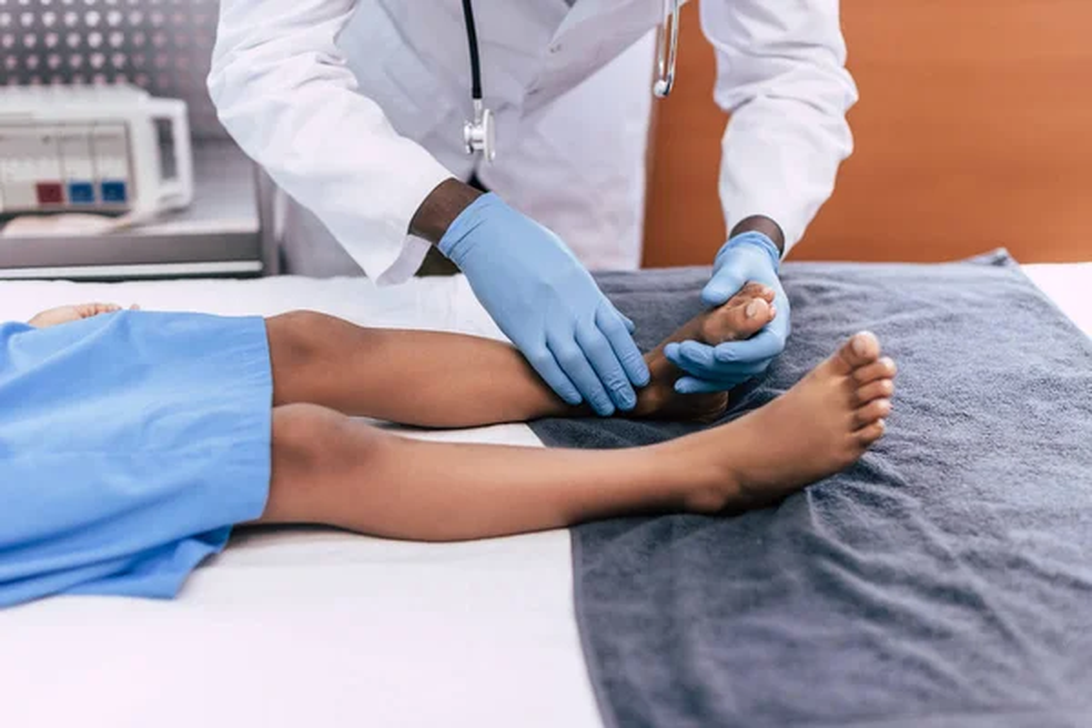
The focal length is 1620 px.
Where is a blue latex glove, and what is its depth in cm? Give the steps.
Position in the image: (546, 304)
Opposite edges: (465, 210), (634, 404)
Apparent size = √((634 − 465)² + (404 − 210)²) = 257 px
True size ≈ 19.0 cm
Depth = focal length × true size / apparent size = 1620 × 19.0 / 257 = 119.8 cm
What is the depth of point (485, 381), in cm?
119.7
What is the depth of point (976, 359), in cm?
125.3
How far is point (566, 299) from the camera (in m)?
1.18
